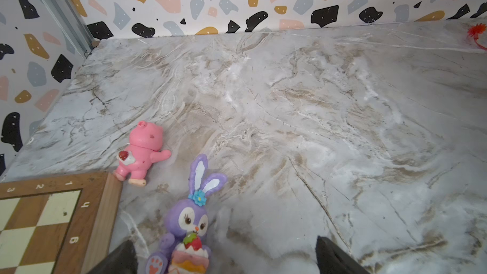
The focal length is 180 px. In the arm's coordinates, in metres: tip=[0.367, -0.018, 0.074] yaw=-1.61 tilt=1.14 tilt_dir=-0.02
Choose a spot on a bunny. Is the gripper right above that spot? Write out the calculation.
Bunny: pixel (188, 223)
Going straight down, the gripper lands at: (231, 266)
Error right in the picture ≈ -0.033 m
Error up in the picture ≈ 0.025 m
Picture right, in the arm's axes = (cos(yaw), sin(yaw)) = (cos(-1.61), sin(-1.61)) = (-0.039, -0.999)
Picture up, in the arm's axes = (-sin(yaw), cos(yaw)) = (0.999, -0.039)
Move = error right × picture right + error up × picture up = -0.033 × (-0.039, -0.999) + 0.025 × (0.999, -0.039) = (0.026, 0.032) m
New position = tip + move = (0.367, -0.018) + (0.026, 0.032) = (0.393, 0.014) m
Length of the move = √(0.026² + 0.032²) = 0.041 m
Lined up (within 0.02 m)? 0.041 ≥ 0.02, so no
